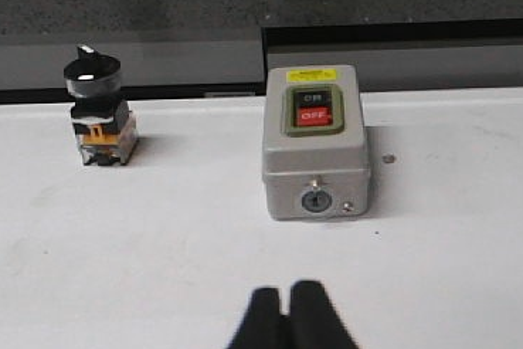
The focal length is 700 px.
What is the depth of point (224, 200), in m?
0.416
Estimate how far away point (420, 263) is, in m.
0.359
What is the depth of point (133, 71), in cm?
52.8
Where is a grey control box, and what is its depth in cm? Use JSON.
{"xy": [315, 161], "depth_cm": 37.1}
